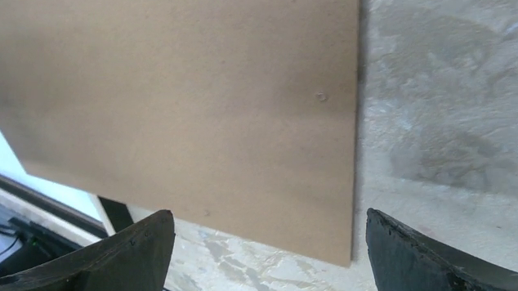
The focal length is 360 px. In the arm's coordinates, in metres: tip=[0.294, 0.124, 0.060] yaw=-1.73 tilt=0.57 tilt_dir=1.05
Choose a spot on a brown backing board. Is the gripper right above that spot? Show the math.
Brown backing board: at (158, 67)
Spot straight below the gripper: (315, 161)
Offset right in the image: about -0.098 m
Offset up in the image: about 0.032 m
Image right, in the arm's axes = (cos(yaw), sin(yaw)) = (cos(-1.73), sin(-1.73)) = (-0.159, -0.987)
Image up, in the arm's axes = (-sin(yaw), cos(yaw)) = (0.987, -0.159)
Move = offset right * image right + offset up * image up = -0.098 * (-0.159, -0.987) + 0.032 * (0.987, -0.159) = (0.047, 0.092) m
Target = tip + move = (0.294, 0.124) + (0.047, 0.092) = (0.341, 0.216) m
Distance to move = sqrt(0.047^2 + 0.092^2) = 0.103 m
Lined up (within 0.02 m)? 0.103 >= 0.02, so no
